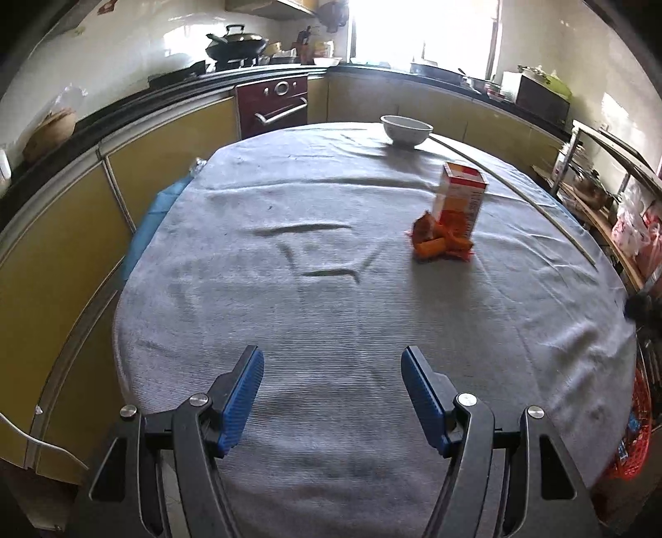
Which has the lower depth value, the spot at pixel 168,232 or the white bowl near 406,129? Use a full sentence.
Measured from the camera, the closer of the spot at pixel 168,232 and the white bowl near 406,129 is the spot at pixel 168,232.

Depth reading at the grey tablecloth near 289,297? Use centimeters. Use a full sentence.
The depth of the grey tablecloth near 289,297 is 21.3 centimeters.

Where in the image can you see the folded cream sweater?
I don't see any folded cream sweater in this image.

What is the direct line distance between the spot at pixel 422,212 and the spot at pixel 284,72? Use centimeters. Use a full sentence.
The actual distance between the spot at pixel 422,212 and the spot at pixel 284,72 is close to 86.6 centimeters.

How far back from the lens is the thin long stick near 517,190? Use centimeters. Use a full sentence.
Relative to the camera, the thin long stick near 517,190 sits at a depth of 40.7 centimeters.

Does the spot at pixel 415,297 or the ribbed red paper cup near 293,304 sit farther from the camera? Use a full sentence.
I can't find the ribbed red paper cup in this picture.

